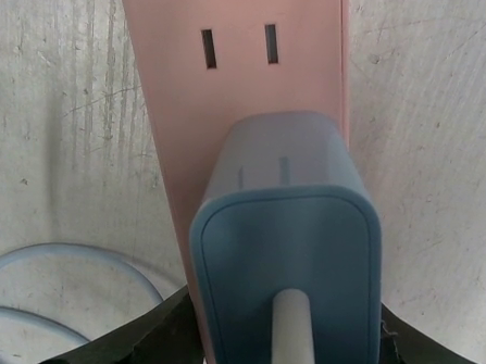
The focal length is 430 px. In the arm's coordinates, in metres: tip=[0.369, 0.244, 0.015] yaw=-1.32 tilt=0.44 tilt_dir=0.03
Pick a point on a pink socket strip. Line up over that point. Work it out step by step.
Pink socket strip: pixel (234, 44)
Spot straight below the gripper: (275, 279)
Gap right in the image ~ -0.009 m
Gap up in the image ~ 0.077 m
Image right, in the arm's axes = (cos(yaw), sin(yaw)) = (cos(-1.32), sin(-1.32)) = (0.248, -0.969)
Image up, in the arm's axes = (-sin(yaw), cos(yaw)) = (0.969, 0.248)
Move = gap right * image right + gap up * image up = -0.009 * (0.248, -0.969) + 0.077 * (0.969, 0.248) = (0.072, 0.028) m
Target = tip + move = (0.369, 0.244) + (0.072, 0.028) = (0.441, 0.272) m
Length of the move = sqrt(0.072**2 + 0.028**2) = 0.077 m
Lined up to begin with (within 0.02 m)? 0.077 >= 0.02, so no
